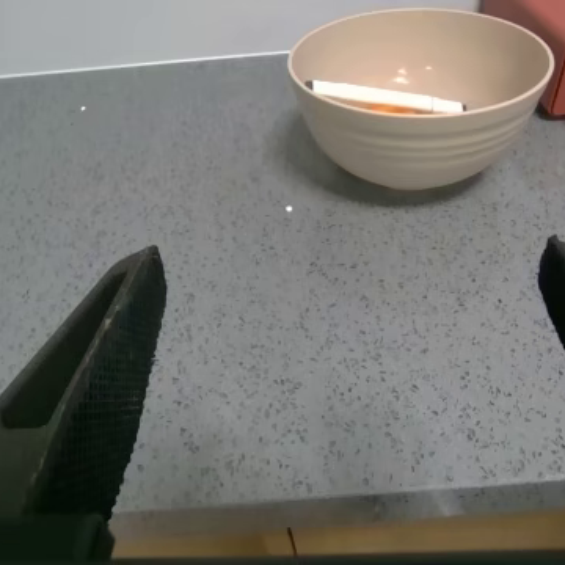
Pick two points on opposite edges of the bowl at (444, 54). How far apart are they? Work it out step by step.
Actual size ≈ 16.3 cm
Edges: (297, 99), (537, 99)
Size in pixels = 537 - 297 = 240 px
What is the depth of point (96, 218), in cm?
42.4
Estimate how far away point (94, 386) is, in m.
0.080
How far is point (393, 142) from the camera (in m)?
0.341
